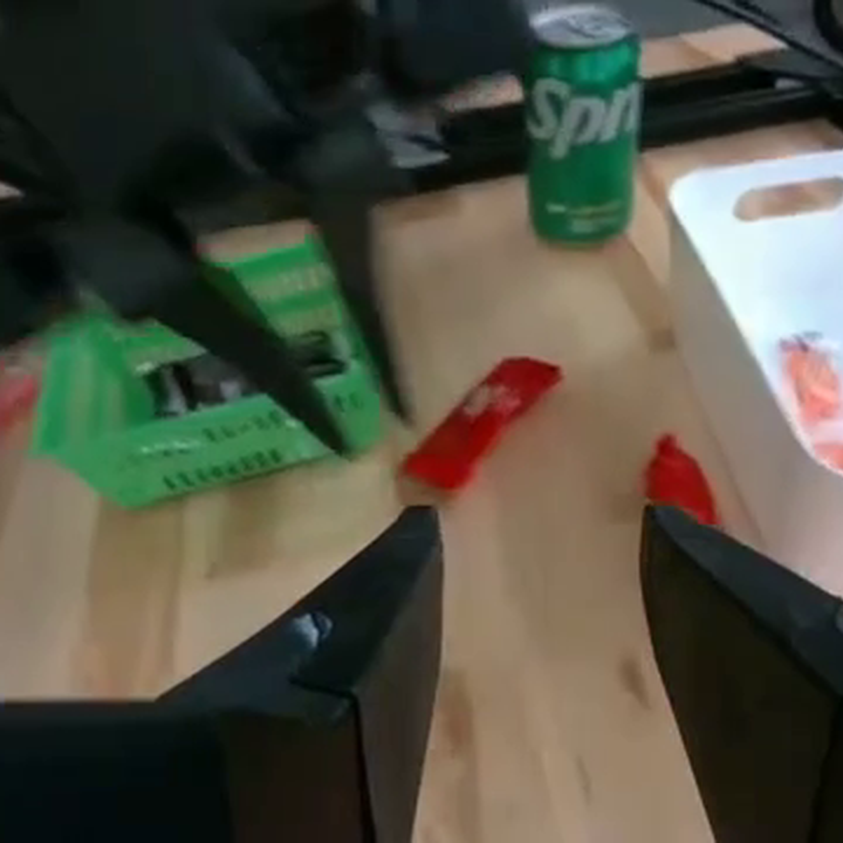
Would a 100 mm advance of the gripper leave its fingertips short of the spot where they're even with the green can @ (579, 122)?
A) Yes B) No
A

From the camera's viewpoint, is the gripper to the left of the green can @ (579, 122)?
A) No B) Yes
B

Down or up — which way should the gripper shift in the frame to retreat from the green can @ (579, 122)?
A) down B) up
A

